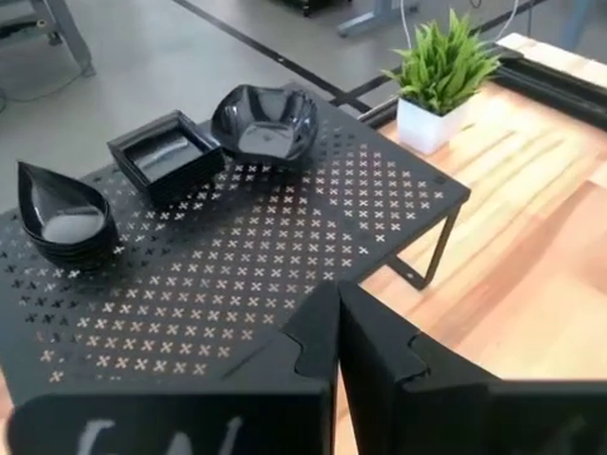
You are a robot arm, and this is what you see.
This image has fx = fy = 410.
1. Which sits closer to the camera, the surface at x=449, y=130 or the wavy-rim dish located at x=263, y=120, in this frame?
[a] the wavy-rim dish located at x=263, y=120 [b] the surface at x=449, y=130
a
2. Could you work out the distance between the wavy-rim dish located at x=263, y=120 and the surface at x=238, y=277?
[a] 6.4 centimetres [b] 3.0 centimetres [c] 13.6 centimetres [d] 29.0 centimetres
c
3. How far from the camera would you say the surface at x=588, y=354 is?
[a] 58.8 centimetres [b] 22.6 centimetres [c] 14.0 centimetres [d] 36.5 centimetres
d
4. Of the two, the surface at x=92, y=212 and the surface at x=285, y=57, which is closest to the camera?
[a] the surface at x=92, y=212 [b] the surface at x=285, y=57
a
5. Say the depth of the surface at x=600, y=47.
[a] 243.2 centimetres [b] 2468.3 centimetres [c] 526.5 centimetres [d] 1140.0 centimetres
a
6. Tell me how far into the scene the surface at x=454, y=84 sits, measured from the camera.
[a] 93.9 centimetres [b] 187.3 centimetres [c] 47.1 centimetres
c
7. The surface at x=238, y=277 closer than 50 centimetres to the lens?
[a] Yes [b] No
a
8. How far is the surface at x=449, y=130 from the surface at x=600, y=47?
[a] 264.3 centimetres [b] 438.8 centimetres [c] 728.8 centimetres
a
